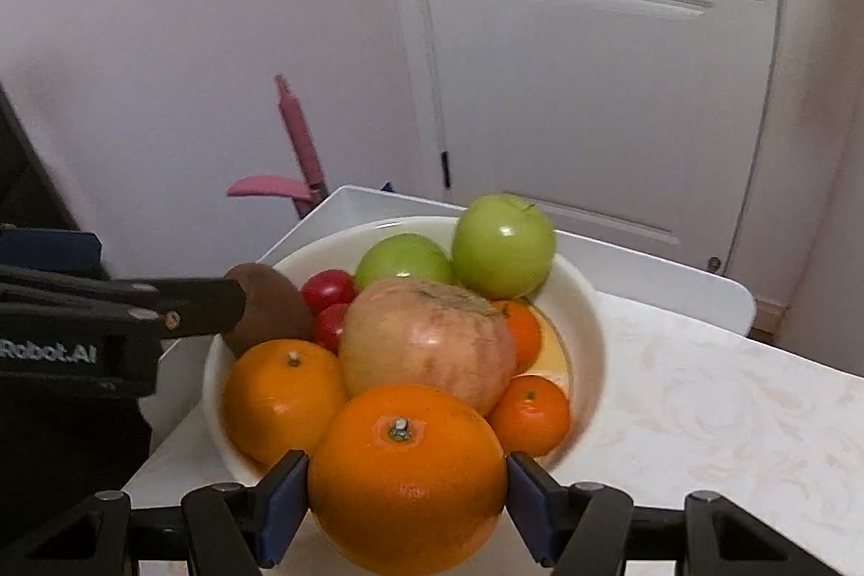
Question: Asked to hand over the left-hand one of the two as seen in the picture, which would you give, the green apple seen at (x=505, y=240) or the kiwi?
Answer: the kiwi

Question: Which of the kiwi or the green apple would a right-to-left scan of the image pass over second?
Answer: the kiwi

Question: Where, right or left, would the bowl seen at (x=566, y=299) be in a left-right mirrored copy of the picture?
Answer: left

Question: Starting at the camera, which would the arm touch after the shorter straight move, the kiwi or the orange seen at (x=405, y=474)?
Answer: the orange

